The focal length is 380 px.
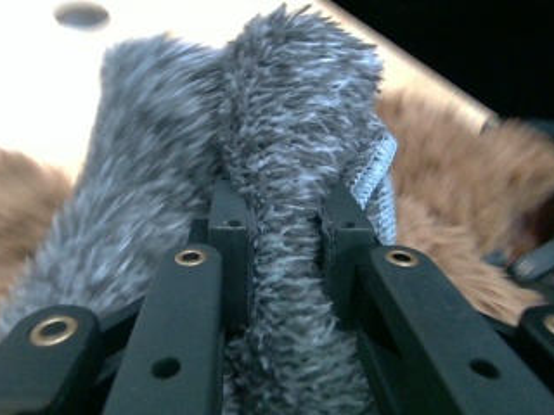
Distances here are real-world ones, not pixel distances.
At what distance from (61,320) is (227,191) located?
0.050 meters

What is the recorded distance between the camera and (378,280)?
2.83 inches

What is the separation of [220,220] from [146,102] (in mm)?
55

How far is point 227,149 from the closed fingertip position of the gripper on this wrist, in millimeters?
16

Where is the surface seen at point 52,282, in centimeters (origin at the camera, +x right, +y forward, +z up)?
(-5.9, 9.4, -2.0)

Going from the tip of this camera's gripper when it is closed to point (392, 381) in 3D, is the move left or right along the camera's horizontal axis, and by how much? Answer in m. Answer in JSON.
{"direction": "right", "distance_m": 0.023}

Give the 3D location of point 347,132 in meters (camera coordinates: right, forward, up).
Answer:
(0.019, 0.105, 0.021)

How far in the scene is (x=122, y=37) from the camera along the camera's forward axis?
322 millimetres

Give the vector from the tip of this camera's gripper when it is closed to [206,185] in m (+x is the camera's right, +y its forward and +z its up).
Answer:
(-0.019, 0.005, 0.002)

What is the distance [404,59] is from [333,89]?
370 mm

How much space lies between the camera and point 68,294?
0.308 feet

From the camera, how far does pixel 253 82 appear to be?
0.102 meters

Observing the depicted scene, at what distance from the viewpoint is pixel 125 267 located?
100mm

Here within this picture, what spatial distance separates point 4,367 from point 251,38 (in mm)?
95

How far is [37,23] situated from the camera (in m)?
0.304

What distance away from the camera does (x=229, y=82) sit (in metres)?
0.108

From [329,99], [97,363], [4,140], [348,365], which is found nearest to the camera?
[97,363]

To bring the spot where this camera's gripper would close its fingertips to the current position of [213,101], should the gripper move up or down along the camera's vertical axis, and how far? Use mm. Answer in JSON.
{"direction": "up", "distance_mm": 28}

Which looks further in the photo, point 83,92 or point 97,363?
point 83,92

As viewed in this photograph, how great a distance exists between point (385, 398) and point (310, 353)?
0.068 feet

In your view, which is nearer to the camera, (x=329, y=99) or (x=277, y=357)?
(x=277, y=357)

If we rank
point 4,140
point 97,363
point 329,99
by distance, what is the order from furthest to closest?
point 4,140, point 329,99, point 97,363

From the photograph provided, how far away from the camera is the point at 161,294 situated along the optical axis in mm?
64

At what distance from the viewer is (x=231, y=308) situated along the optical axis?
84mm

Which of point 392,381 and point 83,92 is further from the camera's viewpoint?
point 83,92

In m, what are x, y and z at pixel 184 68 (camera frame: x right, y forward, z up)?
(-0.029, 0.116, 0.044)
